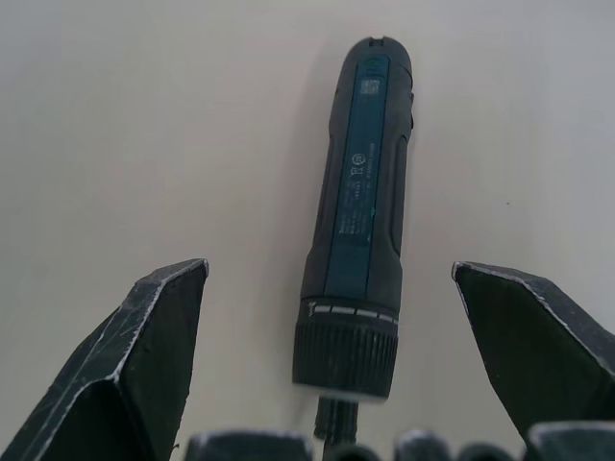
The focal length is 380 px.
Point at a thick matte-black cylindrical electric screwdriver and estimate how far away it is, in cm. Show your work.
Location: (351, 290)
Endpoints: (313, 237), (400, 244)
Apparent span = sqrt((400 - 313)^2 + (244 - 237)^2) = 87 px
Actual span ≈ 3.2 cm
Depth = focal length * actual span / apparent span = 380 * 3.2 / 87 = 14.0 cm
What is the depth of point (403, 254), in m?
0.162
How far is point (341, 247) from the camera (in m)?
0.135
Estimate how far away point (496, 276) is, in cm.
8.4
